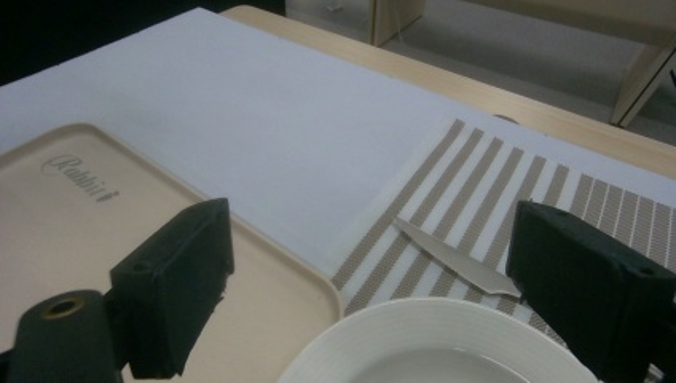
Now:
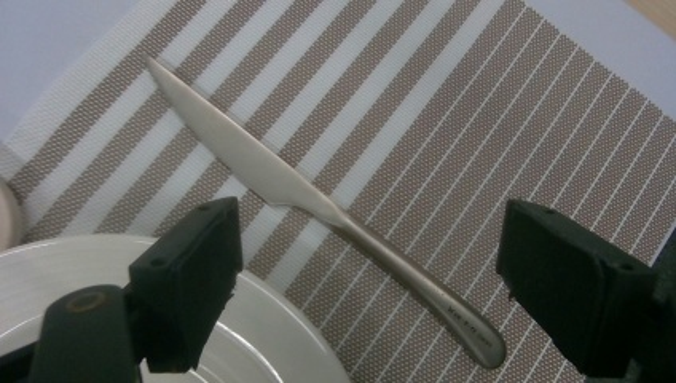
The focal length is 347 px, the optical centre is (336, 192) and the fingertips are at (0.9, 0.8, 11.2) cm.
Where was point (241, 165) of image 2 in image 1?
[462, 271]
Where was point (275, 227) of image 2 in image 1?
[494, 310]
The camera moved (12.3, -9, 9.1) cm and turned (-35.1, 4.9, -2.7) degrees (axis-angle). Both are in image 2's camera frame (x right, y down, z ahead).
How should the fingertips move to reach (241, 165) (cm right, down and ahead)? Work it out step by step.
Match in image 1: (462, 271)
Lens distortion: small
With the camera's turn undone = (462, 271) rotated by (35.1, -4.9, 2.7) degrees = (435, 56)
Shift in x = 435 − 241 = 194 px
Pixels from centre = 435 − 336 = 99 px
Depth = (focal length × move right − pixels from centre × move ahead) / shift = (347 × 12.3 − 99 × 9.1) / 194 = (4268.1 − 900.9) / 194 = 3367.2 / 194 = 17.4 cm
Right of the camera = (x − centre x) × depth / focal length = (241 − 336) × 17.4 / 347 = -4.8 cm
Down from the camera = (y − centre y) × depth / focal length = (165 − 192) × 17.4 / 347 = -1.4 cm
From the fingertips = (right, down, depth) − fingertips = (-4.8, -1.4, 17.4) − (0.9, 0.8, 11.2) = (-5.7, -2.2, 6.2) cm
Between the fingers? no
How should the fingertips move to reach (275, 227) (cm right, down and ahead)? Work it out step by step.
Match in image 1: (494, 310)
Lens distortion: small
With the camera's turn undone = (494, 310) rotated by (35.1, -4.9, 2.7) degrees = (456, 97)
Shift in x = 456 − 275 = 181 px
Pixels from centre = 456 − 336 = 120 px
Depth = (focal length × move right − pixels from centre × move ahead) / shift = (347 × 12.3 − 120 × 9.1) / 181 = (4268.1 − 1092) / 181 = 3176.1 / 181 = 17.5 cm
Right of the camera = (x − centre x) × depth / focal length = (275 − 336) × 17.5 / 347 = -3.1 cm
Down from the camera = (y − centre y) × depth / focal length = (227 − 192) × 17.5 / 347 = 1.8 cm
From the fingertips = (right, down, depth) − fingertips = (-3.1, 1.8, 17.5) − (0.9, 0.8, 11.2) = (-4.0, 1.0, 6.3) cm
Between the fingers? no
